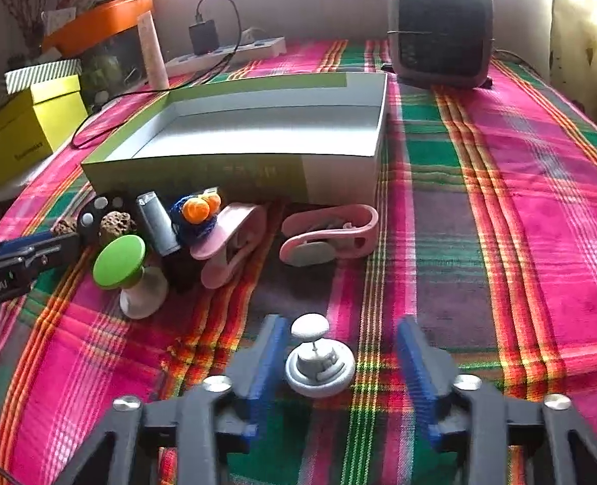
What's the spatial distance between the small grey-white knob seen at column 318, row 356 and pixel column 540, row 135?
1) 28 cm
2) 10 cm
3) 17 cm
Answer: 1
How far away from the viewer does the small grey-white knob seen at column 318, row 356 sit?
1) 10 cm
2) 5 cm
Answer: 1
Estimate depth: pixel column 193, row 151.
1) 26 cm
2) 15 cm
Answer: 1
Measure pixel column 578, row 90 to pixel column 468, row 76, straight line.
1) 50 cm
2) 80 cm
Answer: 1
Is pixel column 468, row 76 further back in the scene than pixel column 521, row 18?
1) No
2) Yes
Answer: 1
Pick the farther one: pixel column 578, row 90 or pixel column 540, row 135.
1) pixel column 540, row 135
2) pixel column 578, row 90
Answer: 2
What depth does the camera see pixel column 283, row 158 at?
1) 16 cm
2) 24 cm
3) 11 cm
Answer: 1
